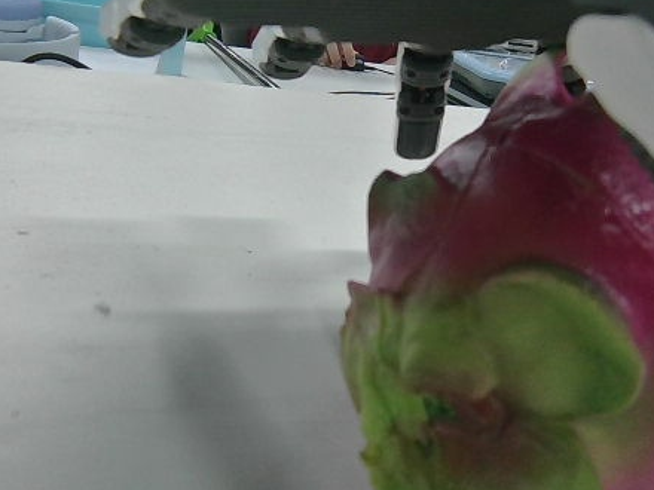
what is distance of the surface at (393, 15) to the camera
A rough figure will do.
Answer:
96 mm
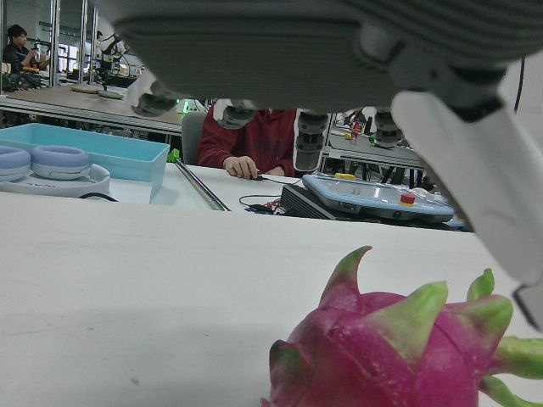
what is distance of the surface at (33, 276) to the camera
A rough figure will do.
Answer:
346 mm
